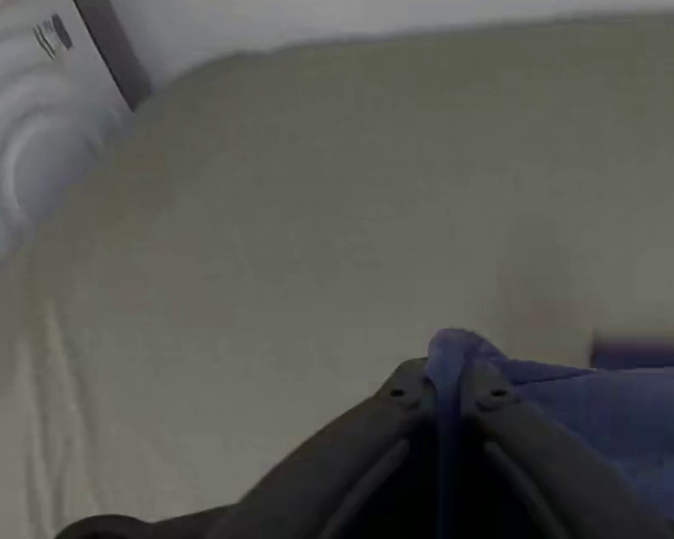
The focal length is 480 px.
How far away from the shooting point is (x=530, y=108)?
18.04 inches

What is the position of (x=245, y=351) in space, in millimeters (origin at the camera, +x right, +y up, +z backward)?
(-73, -66, -375)

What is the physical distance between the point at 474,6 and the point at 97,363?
747 millimetres

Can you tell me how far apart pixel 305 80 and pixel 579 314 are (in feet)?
1.831

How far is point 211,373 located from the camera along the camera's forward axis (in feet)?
1.224

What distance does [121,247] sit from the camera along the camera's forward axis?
540mm

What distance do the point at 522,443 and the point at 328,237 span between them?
0.357m

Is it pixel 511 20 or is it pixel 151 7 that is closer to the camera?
pixel 511 20

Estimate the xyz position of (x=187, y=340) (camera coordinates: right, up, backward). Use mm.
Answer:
(-130, -63, -406)

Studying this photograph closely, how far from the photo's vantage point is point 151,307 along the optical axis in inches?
17.78

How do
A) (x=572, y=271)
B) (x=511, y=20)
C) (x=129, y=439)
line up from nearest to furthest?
1. (x=572, y=271)
2. (x=129, y=439)
3. (x=511, y=20)

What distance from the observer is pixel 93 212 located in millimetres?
627

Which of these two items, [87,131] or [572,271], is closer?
[572,271]

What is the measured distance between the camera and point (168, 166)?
634mm

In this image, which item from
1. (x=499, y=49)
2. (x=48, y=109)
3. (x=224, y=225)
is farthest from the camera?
(x=48, y=109)

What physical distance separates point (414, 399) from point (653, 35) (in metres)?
0.644

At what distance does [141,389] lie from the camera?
387 millimetres

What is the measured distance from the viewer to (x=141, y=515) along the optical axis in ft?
1.018

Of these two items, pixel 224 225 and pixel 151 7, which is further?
pixel 151 7

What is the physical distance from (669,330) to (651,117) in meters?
0.250

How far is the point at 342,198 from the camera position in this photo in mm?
459

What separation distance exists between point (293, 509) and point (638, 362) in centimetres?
26.2

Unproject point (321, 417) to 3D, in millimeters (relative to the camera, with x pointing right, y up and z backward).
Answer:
(-13, -99, -315)
